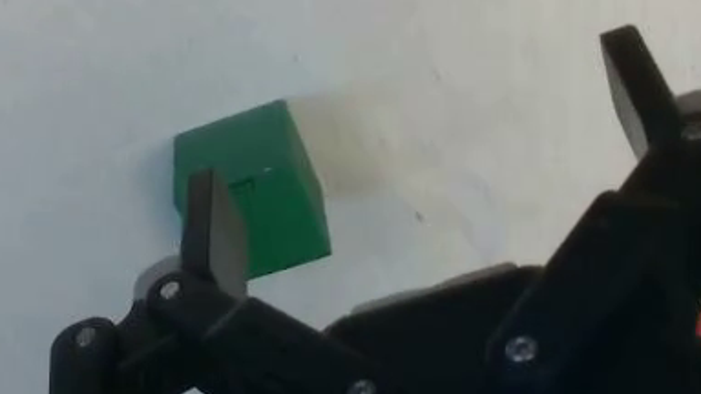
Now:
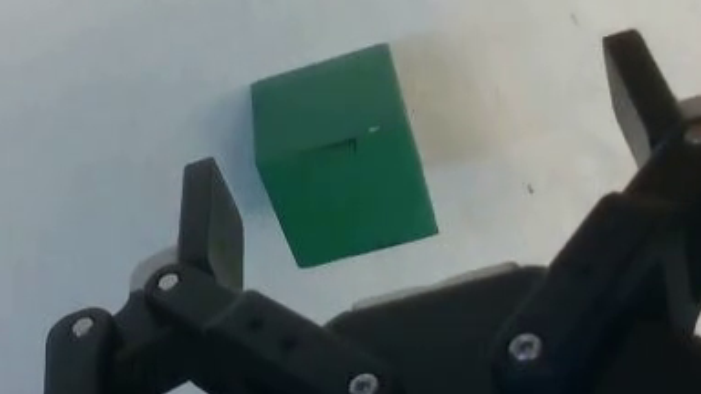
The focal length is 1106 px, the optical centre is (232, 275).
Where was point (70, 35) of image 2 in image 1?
[20, 102]
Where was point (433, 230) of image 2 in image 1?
[326, 252]
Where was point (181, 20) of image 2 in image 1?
[111, 87]
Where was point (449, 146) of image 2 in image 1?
[346, 183]
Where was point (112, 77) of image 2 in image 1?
[57, 135]
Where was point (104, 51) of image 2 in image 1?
[49, 115]
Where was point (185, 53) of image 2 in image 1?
[116, 114]
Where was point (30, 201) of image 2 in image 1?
out of view
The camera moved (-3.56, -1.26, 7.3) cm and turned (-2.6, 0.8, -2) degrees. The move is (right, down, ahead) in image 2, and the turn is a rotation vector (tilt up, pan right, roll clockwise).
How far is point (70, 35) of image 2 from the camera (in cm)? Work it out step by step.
Match in image 1: (20, 102)
Lens distortion: small
With the camera's turn undone = (20, 102) rotated by (2.6, -0.8, 2) degrees = (9, 42)
Disparity in x = 9 − 70 = -61 px
Pixels from centre = 9 − 232 = -223 px
Depth = (focal length × move right − pixels from centre × move ahead) / disparity = (1106 × (-3.56) − (-223) × 7.3) / (-61) = (-3937.36 − (-1627.9)) / (-61) = -2309.46 / (-61) = 37.9 cm
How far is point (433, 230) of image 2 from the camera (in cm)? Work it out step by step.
Match in image 1: (326, 252)
Lens distortion: small
With the camera's turn undone = (326, 252) rotated by (2.6, -0.8, 2) degrees = (312, 205)
Disparity in x = 312 − 433 = -121 px
Pixels from centre = 312 − 232 = 80 px
Depth = (focal length × move right − pixels from centre × move ahead) / disparity = (1106 × (-3.56) − 80 × 7.3) / (-121) = (-3937.36 − 584) / (-121) = -4521.36 / (-121) = 37.4 cm
